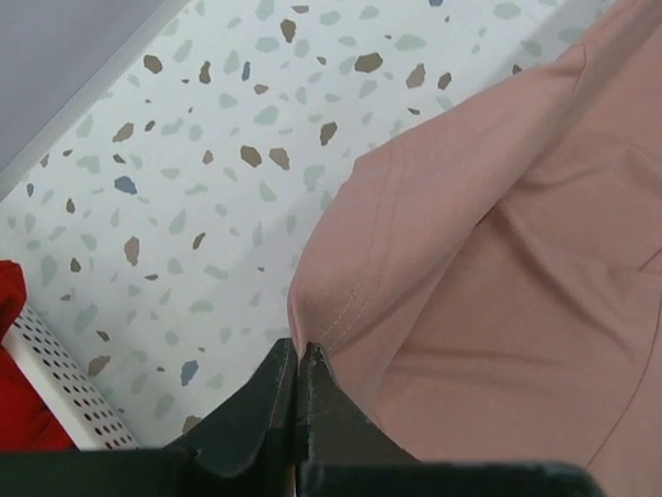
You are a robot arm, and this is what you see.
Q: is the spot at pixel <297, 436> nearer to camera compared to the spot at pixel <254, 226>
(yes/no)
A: yes
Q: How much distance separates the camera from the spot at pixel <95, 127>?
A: 407 millimetres
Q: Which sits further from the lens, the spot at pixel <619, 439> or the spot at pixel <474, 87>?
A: the spot at pixel <474, 87>
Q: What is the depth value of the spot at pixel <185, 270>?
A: 371 millimetres
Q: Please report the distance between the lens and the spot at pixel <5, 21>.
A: 344 millimetres
